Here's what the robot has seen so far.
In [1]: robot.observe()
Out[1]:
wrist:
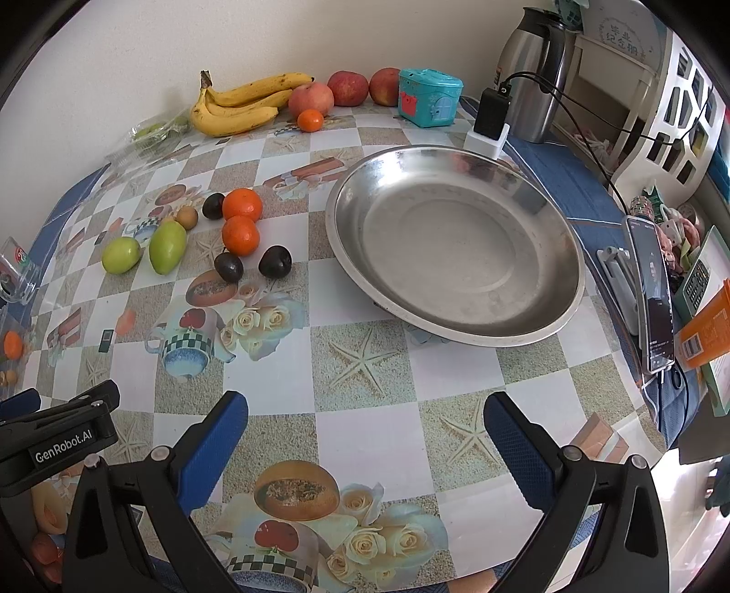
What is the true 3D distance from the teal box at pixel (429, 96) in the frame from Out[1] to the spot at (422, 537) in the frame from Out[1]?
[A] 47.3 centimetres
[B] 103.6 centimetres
A
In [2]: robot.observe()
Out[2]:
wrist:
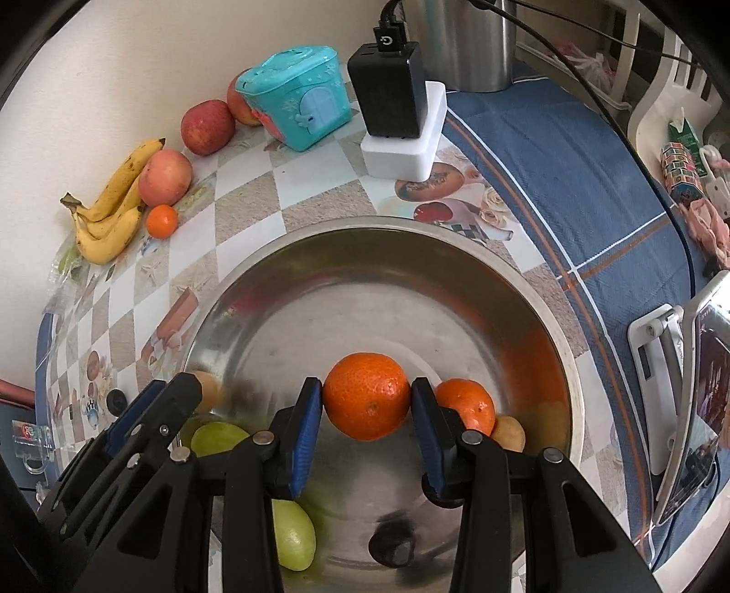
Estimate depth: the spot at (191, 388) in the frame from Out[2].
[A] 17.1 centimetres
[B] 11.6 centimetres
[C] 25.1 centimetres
B
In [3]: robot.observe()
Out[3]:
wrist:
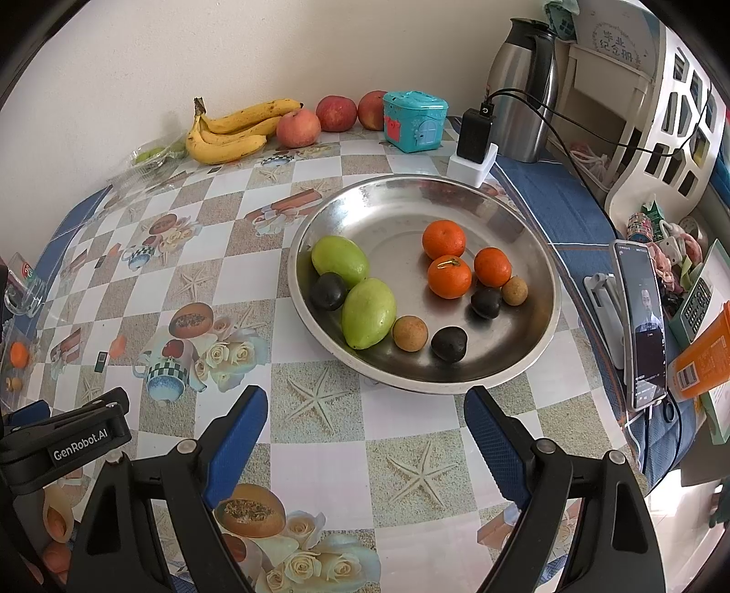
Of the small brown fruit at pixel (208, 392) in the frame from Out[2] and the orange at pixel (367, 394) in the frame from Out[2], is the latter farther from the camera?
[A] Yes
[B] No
B
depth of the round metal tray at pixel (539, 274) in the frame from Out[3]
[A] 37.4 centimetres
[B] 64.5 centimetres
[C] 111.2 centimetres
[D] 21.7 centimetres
D
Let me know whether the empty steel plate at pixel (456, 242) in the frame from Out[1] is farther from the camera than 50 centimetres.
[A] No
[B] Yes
A
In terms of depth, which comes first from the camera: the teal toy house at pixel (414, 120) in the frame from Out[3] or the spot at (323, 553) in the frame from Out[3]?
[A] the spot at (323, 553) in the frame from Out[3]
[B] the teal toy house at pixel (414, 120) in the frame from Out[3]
A
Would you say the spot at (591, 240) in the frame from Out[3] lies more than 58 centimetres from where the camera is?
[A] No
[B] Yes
A
